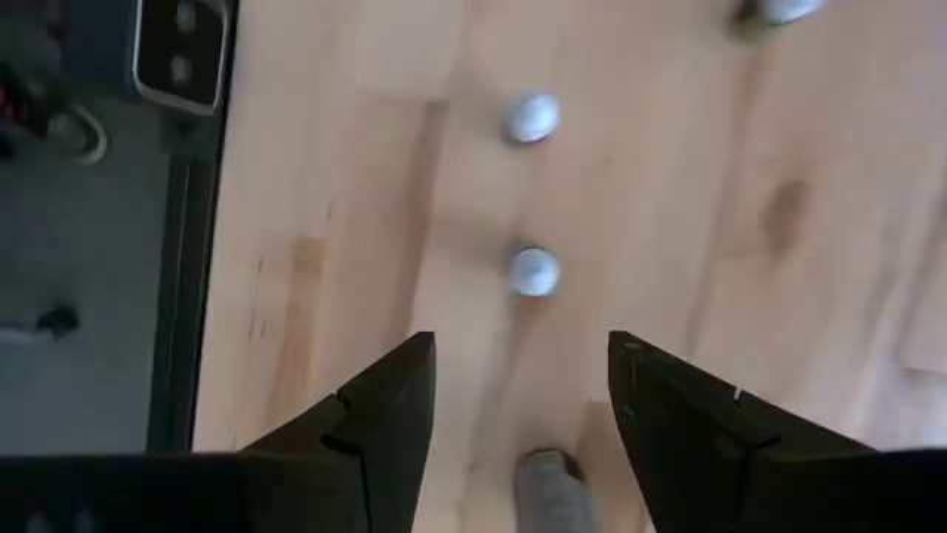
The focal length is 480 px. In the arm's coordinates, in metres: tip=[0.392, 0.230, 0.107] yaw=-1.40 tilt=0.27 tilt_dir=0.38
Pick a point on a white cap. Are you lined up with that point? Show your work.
White cap: at (534, 265)
Spot straight below the gripper: (518, 286)
Gap right in the image ≈ 0.005 m
Gap up in the image ≈ 0.013 m
Image right, in the arm's axes = (cos(yaw), sin(yaw)) = (cos(-1.40), sin(-1.40)) = (0.170, -0.985)
Image up, in the arm's axes = (-sin(yaw), cos(yaw)) = (0.985, 0.170)
Move = gap right × image right + gap up × image up = 0.005 × (0.170, -0.985) + 0.013 × (0.985, 0.170) = (0.014, -0.003) m
Target = tip + move = (0.392, 0.230) + (0.014, -0.003) = (0.406, 0.227) m
Distance to move = √(0.014² + (-0.003)²) = 0.014 m
Lined up (within 0.02 m)? 0.014 < 0.02, so yes
